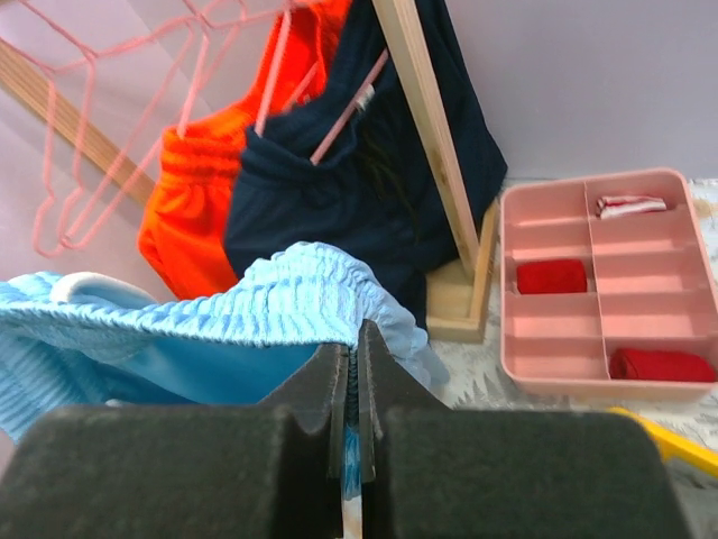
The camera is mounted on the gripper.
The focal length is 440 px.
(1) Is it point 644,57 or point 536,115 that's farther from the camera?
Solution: point 536,115
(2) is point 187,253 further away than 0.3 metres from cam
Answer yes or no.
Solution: yes
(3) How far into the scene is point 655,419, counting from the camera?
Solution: 0.520 metres
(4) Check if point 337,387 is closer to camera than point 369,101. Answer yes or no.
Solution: yes
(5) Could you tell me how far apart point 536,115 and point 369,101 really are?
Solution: 0.336 metres
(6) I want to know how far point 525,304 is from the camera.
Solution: 0.608 metres
